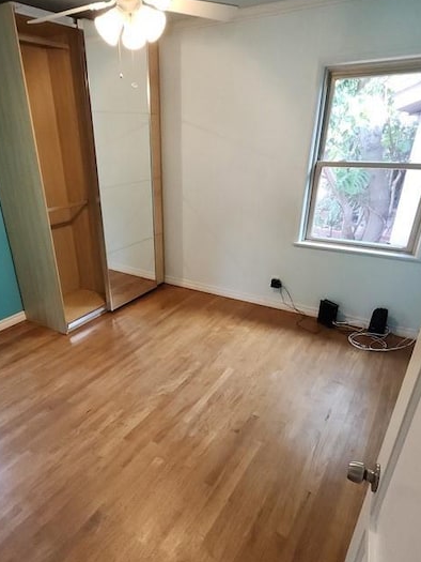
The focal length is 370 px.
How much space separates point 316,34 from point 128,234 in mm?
2280

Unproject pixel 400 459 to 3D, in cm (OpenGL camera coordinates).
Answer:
(41, -39, -81)

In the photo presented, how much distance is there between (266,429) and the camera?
88.1 inches

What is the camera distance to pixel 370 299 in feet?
11.0

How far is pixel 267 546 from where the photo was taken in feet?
5.10

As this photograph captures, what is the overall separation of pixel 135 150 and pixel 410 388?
11.1ft

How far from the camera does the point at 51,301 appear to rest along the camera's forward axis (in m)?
3.16

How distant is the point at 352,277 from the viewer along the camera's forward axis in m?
3.37

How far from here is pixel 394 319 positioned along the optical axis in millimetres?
3286

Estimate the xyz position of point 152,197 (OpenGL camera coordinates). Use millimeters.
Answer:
(-625, 838, -3891)

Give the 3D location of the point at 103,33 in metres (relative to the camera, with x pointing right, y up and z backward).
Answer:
(-0.54, 1.19, -1.90)

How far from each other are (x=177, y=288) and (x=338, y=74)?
2.39m

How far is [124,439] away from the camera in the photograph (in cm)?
209

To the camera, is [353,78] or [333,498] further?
[353,78]

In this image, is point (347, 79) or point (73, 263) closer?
point (347, 79)

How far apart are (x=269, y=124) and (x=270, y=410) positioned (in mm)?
2346

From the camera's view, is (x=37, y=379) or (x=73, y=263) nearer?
(x=37, y=379)

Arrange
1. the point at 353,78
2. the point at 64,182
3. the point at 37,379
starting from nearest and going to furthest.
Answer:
1. the point at 37,379
2. the point at 353,78
3. the point at 64,182

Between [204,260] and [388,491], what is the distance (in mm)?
3298

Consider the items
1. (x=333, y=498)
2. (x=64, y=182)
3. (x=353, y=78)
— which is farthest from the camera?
(x=64, y=182)

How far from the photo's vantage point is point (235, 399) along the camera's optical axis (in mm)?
2480

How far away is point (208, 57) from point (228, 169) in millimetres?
918

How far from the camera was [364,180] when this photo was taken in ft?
10.5
